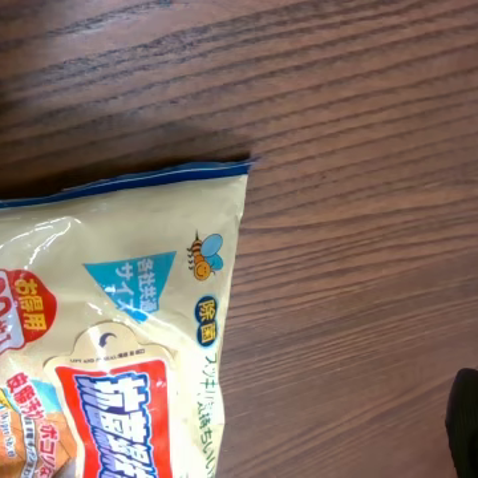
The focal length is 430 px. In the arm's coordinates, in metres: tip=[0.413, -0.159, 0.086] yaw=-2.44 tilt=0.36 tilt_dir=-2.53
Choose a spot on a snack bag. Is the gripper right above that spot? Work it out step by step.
Snack bag: at (60, 290)
Where the gripper would land: (146, 256)
Offset right in the picture ≈ -0.029 m
Offset up in the picture ≈ -0.008 m
Picture right, in the arm's axes = (cos(yaw), sin(yaw)) = (cos(-2.44), sin(-2.44)) = (-0.764, -0.645)
Picture up, in the arm's axes = (-sin(yaw), cos(yaw)) = (0.645, -0.764)
Move = offset right × picture right + offset up × picture up = -0.029 × (-0.764, -0.645) + (-0.008) × (0.645, -0.764) = (0.017, 0.025) m
Target = tip + move = (0.413, -0.159) + (0.017, 0.025) = (0.430, -0.134) m
Distance to move = √(0.017² + 0.025²) = 0.030 m
Lined up (within 0.02 m)? 0.030 ≥ 0.02, so no
